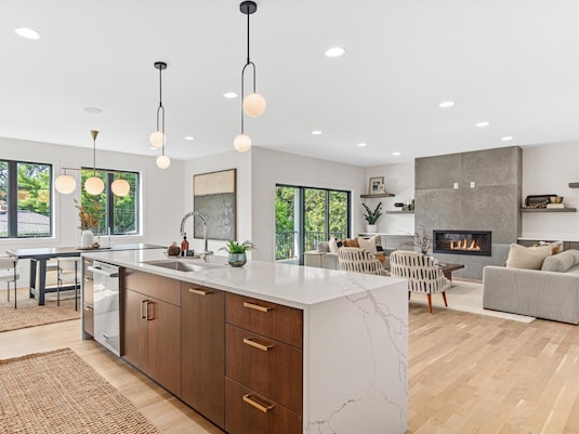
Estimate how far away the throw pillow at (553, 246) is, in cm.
494.9
